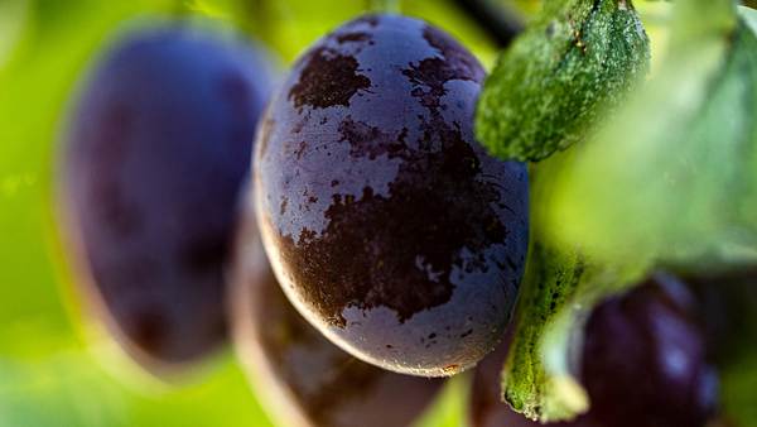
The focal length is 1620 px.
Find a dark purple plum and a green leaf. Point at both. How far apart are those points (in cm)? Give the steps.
Dark purple plum: pixel (390, 200), depth ≈ 19.7 cm
Green leaf: pixel (555, 315), depth ≈ 18.6 cm
Offset across the image ≈ 2.3 cm
Depth offset = 19.7 - 18.6 = 1.1 cm
Straight-line distance = sqrt(offset across the image^2 + depth offset^2) = sqrt(2.3^2 + 1.1^2) = 2.5 cm
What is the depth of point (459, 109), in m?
0.203
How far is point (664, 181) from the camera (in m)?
0.163
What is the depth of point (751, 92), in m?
0.176
